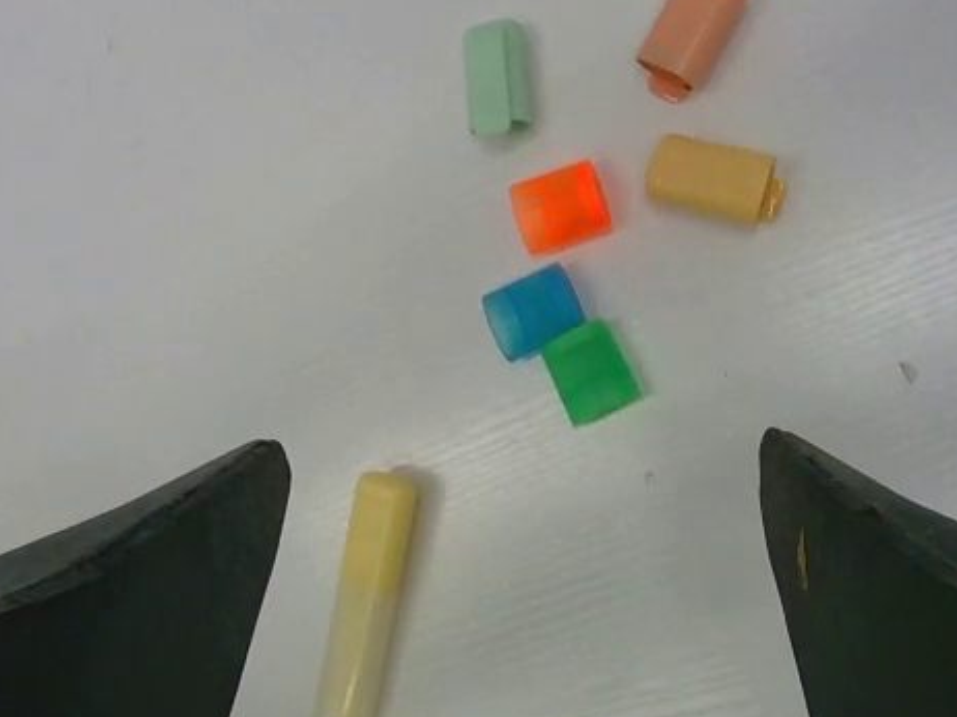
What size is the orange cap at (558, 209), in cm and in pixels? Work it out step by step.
Real size ≈ 3.2 cm
Edges: (519, 223), (603, 194)
Apparent size = √((603 − 519)² + (223 − 194)²) = 89 px
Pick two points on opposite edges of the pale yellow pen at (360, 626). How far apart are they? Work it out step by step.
Real size ≈ 2.2 cm
Edges: (332, 621), (389, 632)
Apparent size = √((389 − 332)² + (632 − 621)²) = 58 px
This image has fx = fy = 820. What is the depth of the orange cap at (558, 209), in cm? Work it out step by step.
Depth = focal length × real size ÷ apparent size = 820 × 3.2 ÷ 89 = 29.5 cm
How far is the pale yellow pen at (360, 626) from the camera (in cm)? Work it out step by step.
Depth = focal length × real size ÷ apparent size = 820 × 2.2 ÷ 58 = 31.1 cm
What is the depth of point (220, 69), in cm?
35.3
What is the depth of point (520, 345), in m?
0.292
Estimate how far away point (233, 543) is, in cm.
12.4
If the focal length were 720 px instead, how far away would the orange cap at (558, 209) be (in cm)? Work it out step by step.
Depth = focal length × real size ÷ apparent size = 720 × 3.2 ÷ 89 = 25.9 cm
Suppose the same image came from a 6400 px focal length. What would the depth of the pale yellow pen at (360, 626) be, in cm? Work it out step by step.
Depth = focal length × real size ÷ apparent size = 6400 × 2.2 ÷ 58 = 242.8 cm
